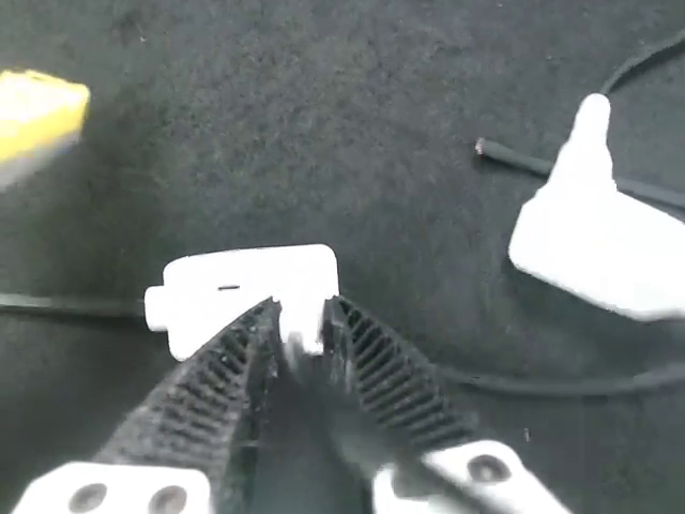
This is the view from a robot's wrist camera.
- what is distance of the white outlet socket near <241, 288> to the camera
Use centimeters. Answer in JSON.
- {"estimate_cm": 14.0}
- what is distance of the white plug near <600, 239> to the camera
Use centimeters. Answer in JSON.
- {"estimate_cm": 14.8}
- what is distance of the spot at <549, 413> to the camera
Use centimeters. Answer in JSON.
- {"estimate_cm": 15.5}
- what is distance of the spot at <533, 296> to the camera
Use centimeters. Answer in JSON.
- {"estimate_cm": 15.8}
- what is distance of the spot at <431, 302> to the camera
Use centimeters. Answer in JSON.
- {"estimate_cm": 15.6}
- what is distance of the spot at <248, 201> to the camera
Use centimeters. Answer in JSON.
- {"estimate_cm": 15.7}
